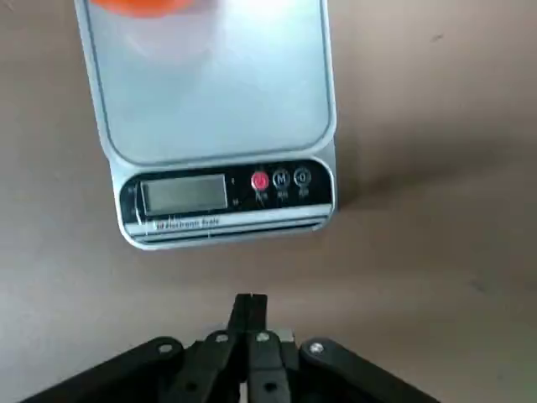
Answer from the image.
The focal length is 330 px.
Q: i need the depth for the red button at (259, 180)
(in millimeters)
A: 221 mm
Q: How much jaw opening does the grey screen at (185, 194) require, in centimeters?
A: 2.4 cm
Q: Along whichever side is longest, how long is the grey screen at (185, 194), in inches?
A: 2.1 in
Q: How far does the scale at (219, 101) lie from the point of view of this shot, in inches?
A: 7.7 in
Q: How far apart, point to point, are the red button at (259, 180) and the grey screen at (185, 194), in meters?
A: 0.050 m
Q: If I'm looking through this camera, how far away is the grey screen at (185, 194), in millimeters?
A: 217 mm
